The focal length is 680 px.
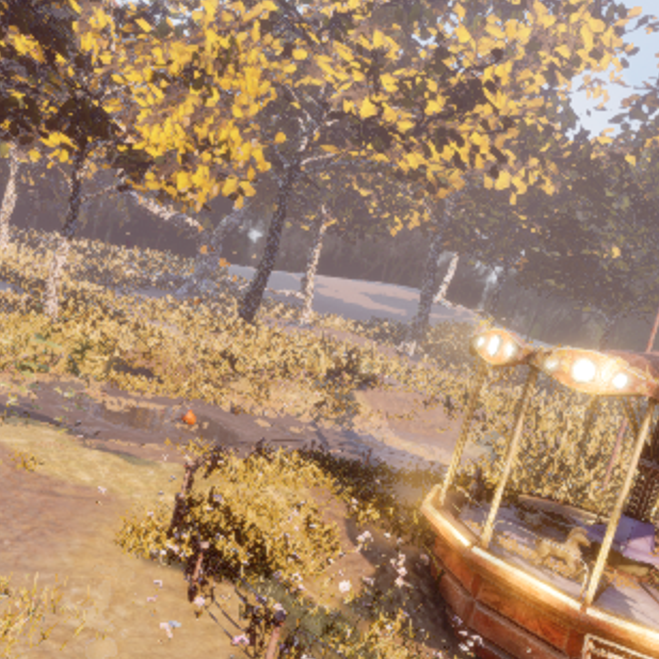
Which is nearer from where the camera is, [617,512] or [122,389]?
[617,512]

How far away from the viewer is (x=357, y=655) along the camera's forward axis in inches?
405

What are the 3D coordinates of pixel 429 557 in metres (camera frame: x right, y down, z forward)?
(2.02, 4.79, 14.34)

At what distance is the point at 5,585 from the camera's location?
28.6 feet

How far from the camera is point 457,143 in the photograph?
122 feet

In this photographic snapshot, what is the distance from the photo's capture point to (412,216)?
64653 mm

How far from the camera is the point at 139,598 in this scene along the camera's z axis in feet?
31.8

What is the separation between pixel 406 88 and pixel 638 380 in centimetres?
2913

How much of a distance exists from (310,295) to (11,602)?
2385 inches

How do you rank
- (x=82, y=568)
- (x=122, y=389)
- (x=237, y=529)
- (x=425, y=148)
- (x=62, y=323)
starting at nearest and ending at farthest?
(x=82, y=568) < (x=237, y=529) < (x=122, y=389) < (x=62, y=323) < (x=425, y=148)

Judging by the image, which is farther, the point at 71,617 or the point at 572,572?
the point at 572,572

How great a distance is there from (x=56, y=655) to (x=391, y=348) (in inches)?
2306

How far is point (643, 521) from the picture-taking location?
1379 centimetres

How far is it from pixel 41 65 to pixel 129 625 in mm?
21211

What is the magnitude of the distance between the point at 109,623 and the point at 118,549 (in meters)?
2.44

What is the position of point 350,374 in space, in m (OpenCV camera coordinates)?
(0.86, 2.24, 33.41)

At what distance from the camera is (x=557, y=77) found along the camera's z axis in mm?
61478

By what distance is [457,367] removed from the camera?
2354 inches

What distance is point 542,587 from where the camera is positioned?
11.0 m

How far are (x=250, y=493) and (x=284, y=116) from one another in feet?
133

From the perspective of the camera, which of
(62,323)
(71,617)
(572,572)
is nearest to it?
(71,617)

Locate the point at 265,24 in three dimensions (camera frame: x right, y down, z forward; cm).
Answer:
(-339, -1515, 3454)

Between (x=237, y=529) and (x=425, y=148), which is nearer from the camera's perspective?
(x=237, y=529)
